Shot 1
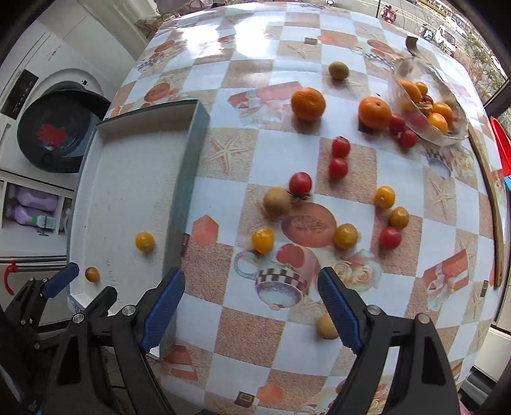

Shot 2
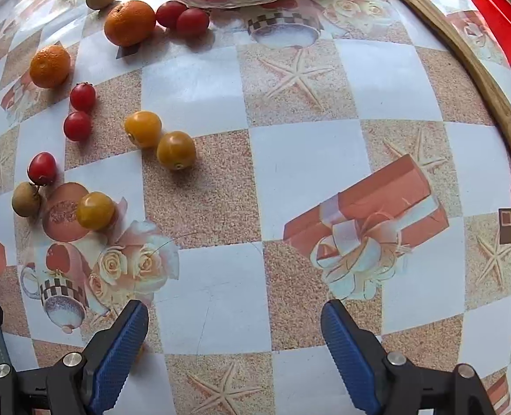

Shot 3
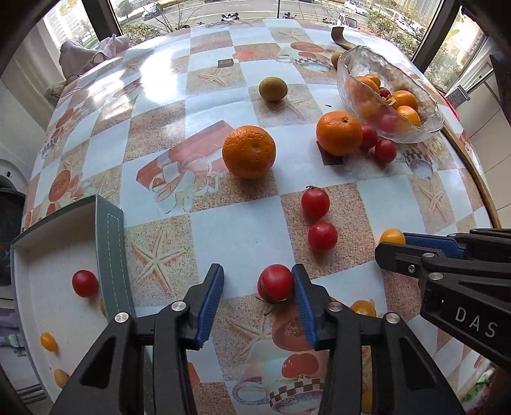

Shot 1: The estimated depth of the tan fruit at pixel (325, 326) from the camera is 14.6 cm.
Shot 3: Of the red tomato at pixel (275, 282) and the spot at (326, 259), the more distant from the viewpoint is the spot at (326, 259).
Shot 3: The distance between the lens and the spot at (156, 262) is 12.9 cm.
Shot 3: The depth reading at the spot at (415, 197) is 14.5 cm.
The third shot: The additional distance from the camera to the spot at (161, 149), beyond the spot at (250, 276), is 2.7 cm.
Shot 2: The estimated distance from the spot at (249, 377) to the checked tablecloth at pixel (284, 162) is 12.8 cm.
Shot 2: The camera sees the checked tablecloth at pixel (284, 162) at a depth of 15.0 cm.
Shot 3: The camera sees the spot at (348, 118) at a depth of 12.8 cm.
